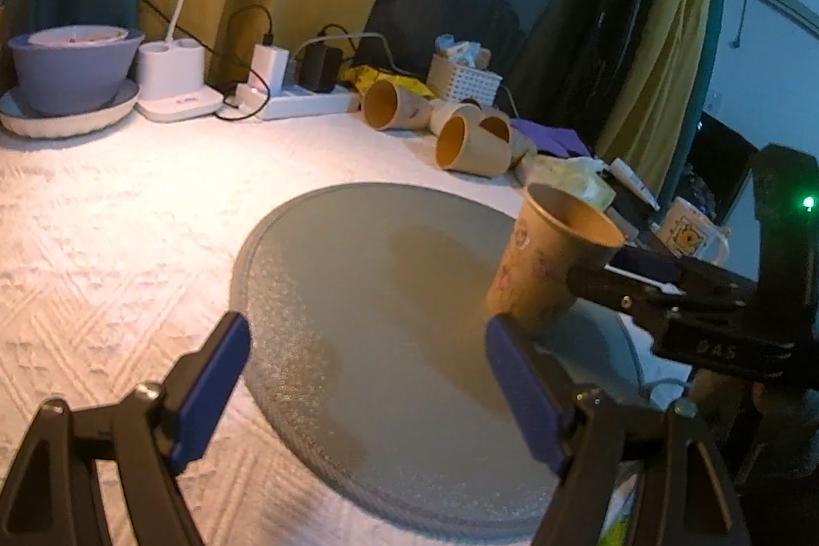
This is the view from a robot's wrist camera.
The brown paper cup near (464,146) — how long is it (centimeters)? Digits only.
9.5
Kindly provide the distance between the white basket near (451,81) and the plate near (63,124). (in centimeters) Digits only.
53.9
